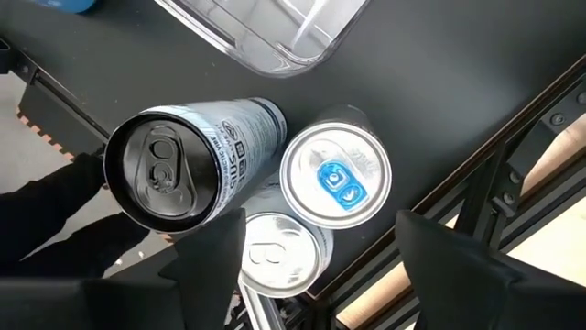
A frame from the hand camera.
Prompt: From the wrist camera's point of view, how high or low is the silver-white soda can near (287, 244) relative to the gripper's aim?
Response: 4.6 centimetres down

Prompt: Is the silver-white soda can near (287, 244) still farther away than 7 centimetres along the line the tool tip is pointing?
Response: no

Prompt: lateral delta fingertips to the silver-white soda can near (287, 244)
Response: 1.4 centimetres left

